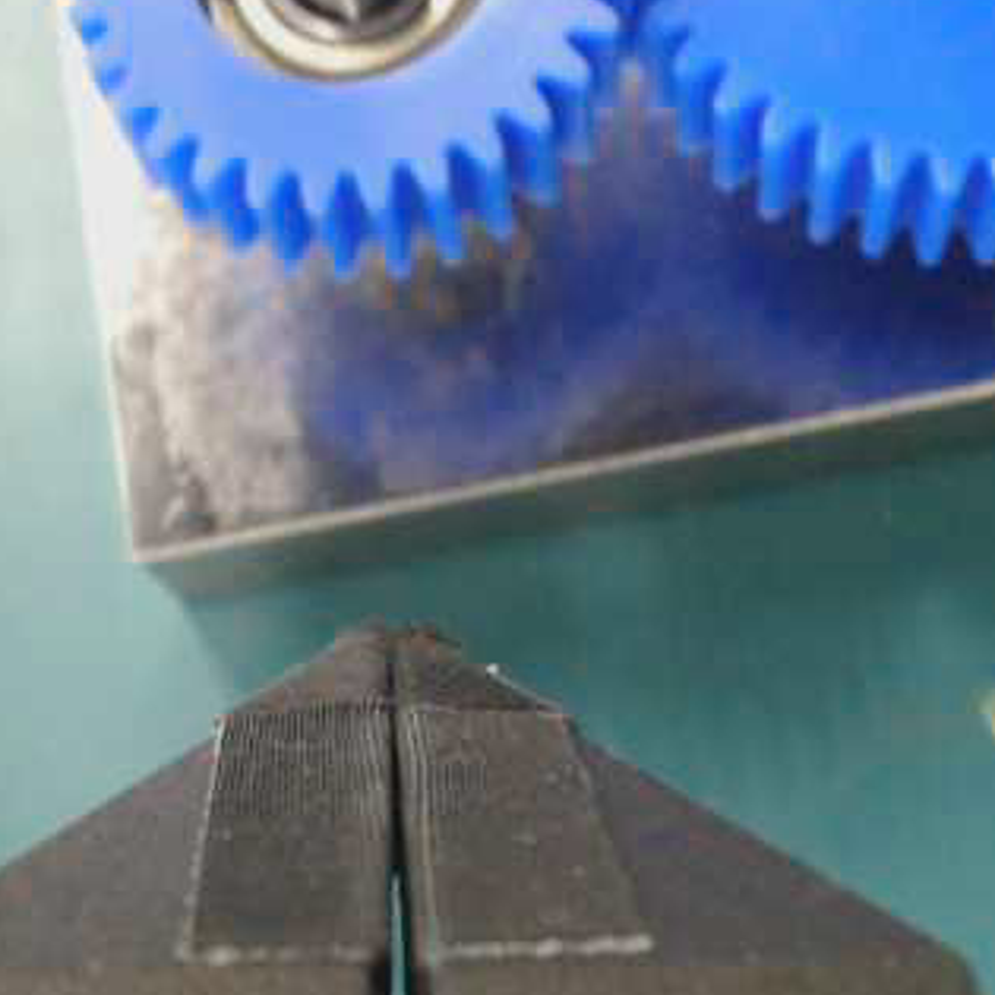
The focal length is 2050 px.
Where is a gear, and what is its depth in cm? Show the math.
Position in the image: (298, 124)
Edge pixels: (93, 64), (614, 64)
Span in the image = 614 - 93 = 521 px
True span ≈ 5.5 cm
Distance from the camera = focal length * true span / span in the image = 2050 * 5.5 / 521 = 21.6 cm
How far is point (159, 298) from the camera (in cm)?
26.8
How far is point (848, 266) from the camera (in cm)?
25.5
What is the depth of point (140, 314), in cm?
26.8
